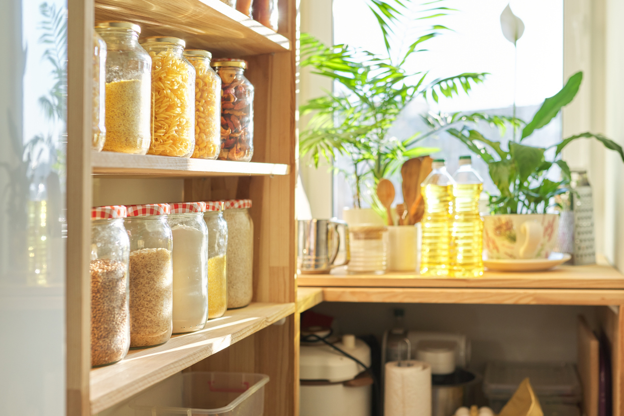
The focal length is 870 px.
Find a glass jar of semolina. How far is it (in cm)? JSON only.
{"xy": [127, 88], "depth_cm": 119.9}
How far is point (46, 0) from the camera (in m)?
1.032
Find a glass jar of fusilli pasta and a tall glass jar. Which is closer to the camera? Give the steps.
Glass jar of fusilli pasta: pixel (171, 97), depth ≈ 129.9 cm
Tall glass jar: pixel (108, 285), depth ≈ 118.1 cm
Compare the depths: 118.1 < 129.9
Answer: tall glass jar
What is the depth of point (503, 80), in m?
2.364
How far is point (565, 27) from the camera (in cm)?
230.1
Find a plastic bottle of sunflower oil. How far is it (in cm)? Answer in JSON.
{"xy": [467, 222], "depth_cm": 188.8}
